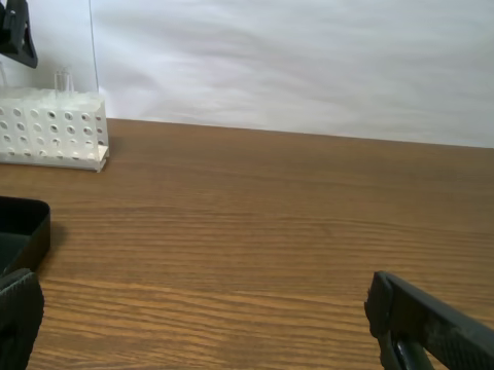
Operator: Is 19 cm more than the distance from the fingertips to the rack at (35, 134)? (yes/no)
Robot: No.
